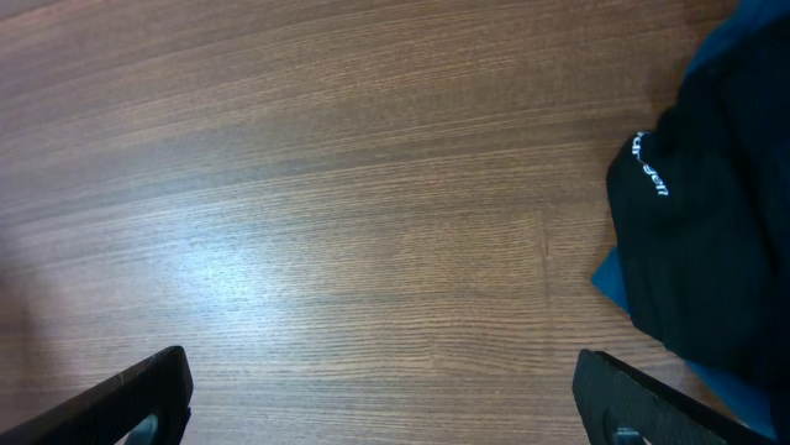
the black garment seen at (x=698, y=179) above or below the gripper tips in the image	above
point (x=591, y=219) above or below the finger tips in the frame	above
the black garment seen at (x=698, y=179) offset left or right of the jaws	right 17 centimeters
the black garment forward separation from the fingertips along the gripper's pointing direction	14 centimeters
